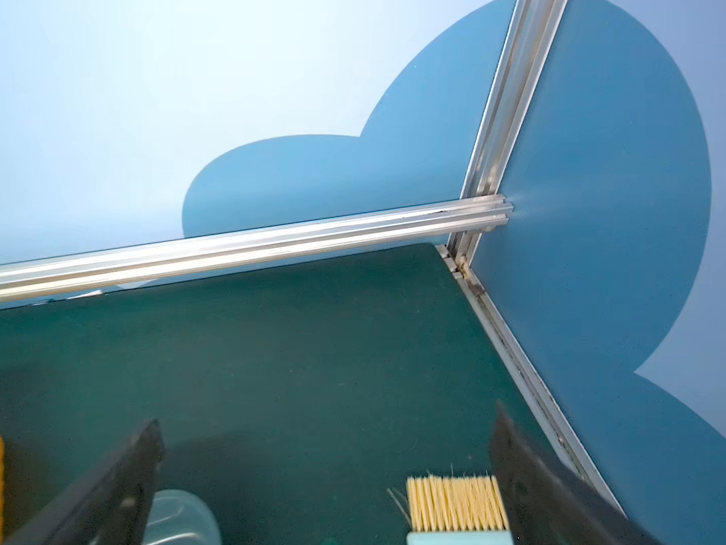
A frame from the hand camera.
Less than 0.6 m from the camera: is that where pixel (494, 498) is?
yes
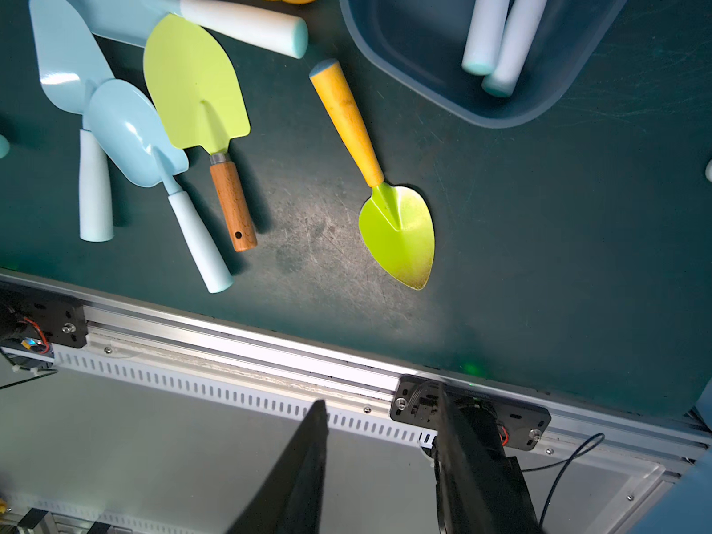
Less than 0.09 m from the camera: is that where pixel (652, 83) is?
no
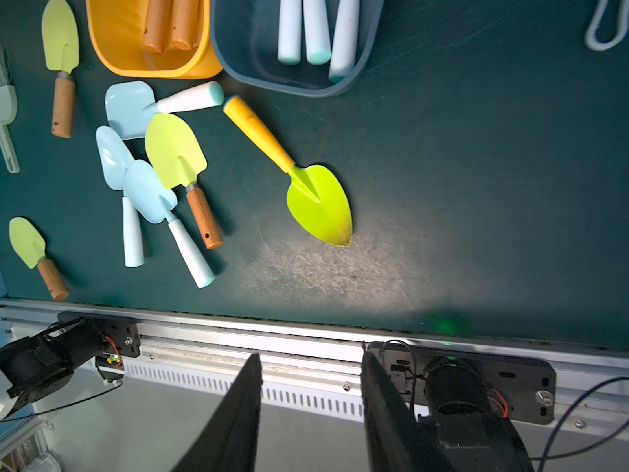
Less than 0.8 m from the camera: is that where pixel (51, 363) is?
yes
